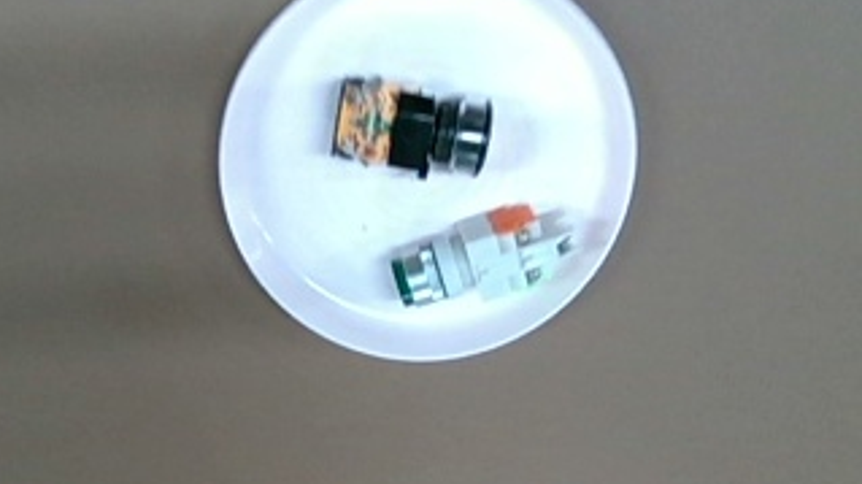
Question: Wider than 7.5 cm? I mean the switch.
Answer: Nope.

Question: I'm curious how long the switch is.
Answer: About 8.7 cm.

